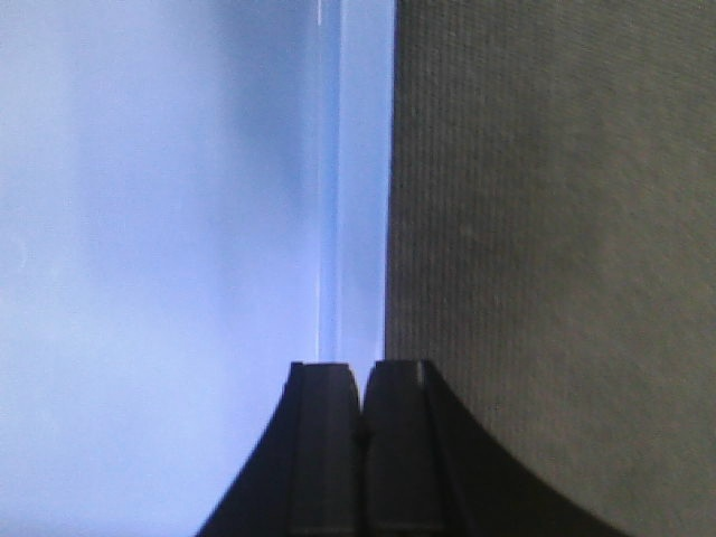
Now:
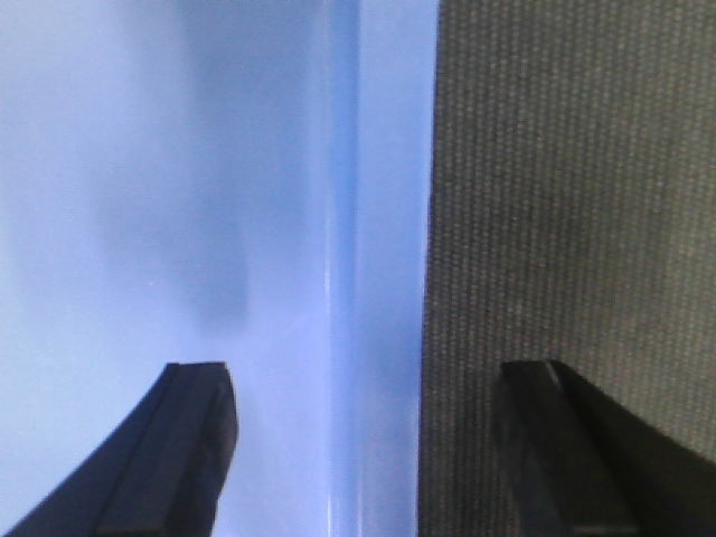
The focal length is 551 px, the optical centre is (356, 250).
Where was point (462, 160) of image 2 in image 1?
[424, 111]
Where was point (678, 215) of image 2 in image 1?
[590, 154]
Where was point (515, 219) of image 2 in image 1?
[465, 158]
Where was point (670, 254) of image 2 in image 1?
[585, 186]
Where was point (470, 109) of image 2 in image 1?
[429, 70]
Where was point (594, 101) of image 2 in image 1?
[523, 65]
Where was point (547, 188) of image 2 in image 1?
[489, 133]
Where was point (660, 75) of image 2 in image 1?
[571, 45]
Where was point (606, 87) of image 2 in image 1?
[532, 55]
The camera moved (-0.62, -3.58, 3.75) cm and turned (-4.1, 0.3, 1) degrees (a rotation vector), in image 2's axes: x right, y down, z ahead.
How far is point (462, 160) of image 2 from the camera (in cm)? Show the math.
Match in image 1: (424, 111)
Lens distortion: small
With the camera's turn undone = (424, 111) rotated by (4.1, -0.3, -1) degrees = (420, 67)
Shift in y = 67 - 160 = -93 px
Pixels from centre = 67 - 250 = -183 px
Depth = (focal length * move down - pixels from centre * move ahead) / shift = (551 * (-3.58) - (-183) * 3.75) / (-93) = (-1972.58 - (-686.25)) / (-93) = -1286.33 / (-93) = 13.8 cm
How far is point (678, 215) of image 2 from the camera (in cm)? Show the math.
Match in image 1: (590, 154)
Lens distortion: small
With the camera's turn undone = (590, 154) rotated by (4.1, -0.3, -1) degrees = (588, 109)
Shift in y = 109 - 215 = -106 px
Pixels from centre = 109 - 250 = -141 px
Depth = (focal length * move down - pixels from centre * move ahead) / shift = (551 * (-3.58) - (-141) * 3.75) / (-106) = (-1972.58 - (-528.75)) / (-106) = -1443.83 / (-106) = 13.6 cm
